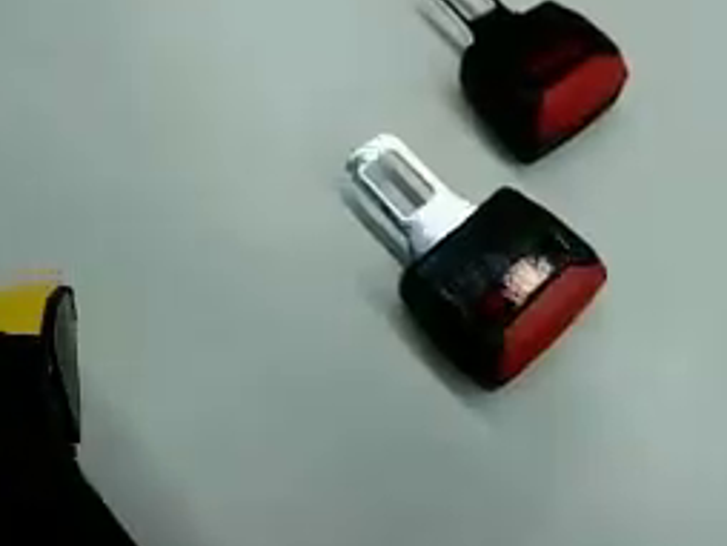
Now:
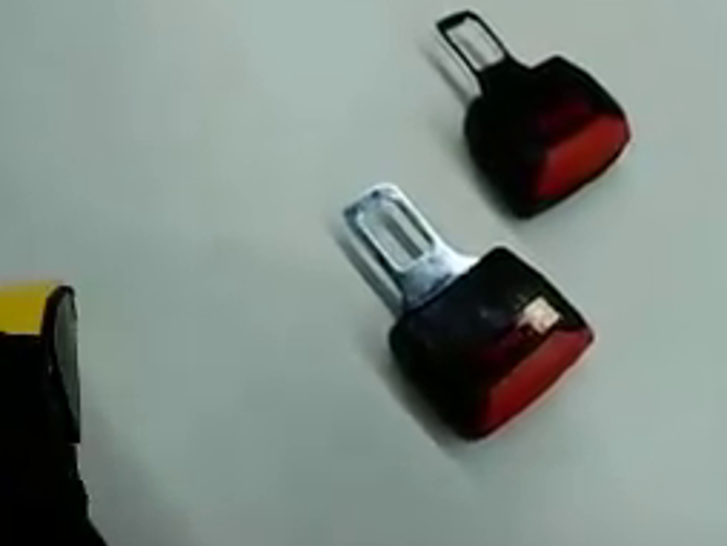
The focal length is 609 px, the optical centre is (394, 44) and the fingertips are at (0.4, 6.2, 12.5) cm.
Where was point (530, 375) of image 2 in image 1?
[545, 317]
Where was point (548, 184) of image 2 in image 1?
[548, 126]
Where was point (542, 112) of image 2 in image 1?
[536, 56]
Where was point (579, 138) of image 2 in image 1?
[576, 78]
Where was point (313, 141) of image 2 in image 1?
[309, 106]
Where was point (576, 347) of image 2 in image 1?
[591, 283]
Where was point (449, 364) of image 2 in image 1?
[461, 311]
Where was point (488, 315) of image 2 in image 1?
[495, 260]
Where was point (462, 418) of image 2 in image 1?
[478, 367]
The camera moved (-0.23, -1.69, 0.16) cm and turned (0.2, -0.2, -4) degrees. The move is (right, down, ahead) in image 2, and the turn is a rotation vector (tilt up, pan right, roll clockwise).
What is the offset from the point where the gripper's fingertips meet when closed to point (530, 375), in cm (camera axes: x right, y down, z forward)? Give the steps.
In image 1: (545, 317)
Lens distortion: too large to triangulate
Estimated depth ≈ 15.8 cm
Right of the camera ≈ 4.0 cm
Down from the camera ≈ 9.8 cm
Offset = (right, down, depth) - fingertips = (4.0, 9.8, 15.8) - (0.4, 6.2, 12.5) = (3.6, 3.6, 3.3) cm
Would closing now pinch that exact spot? no
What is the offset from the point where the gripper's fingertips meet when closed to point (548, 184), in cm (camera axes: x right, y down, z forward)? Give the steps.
In image 1: (548, 126)
Lens distortion: too large to triangulate
Estimated depth ≈ 20.7 cm
Right of the camera ≈ 5.4 cm
Down from the camera ≈ 5.0 cm
Offset = (right, down, depth) - fingertips = (5.4, 5.0, 20.7) - (0.4, 6.2, 12.5) = (5.0, -1.2, 8.2) cm
Would closing now pinch that exact spot? no
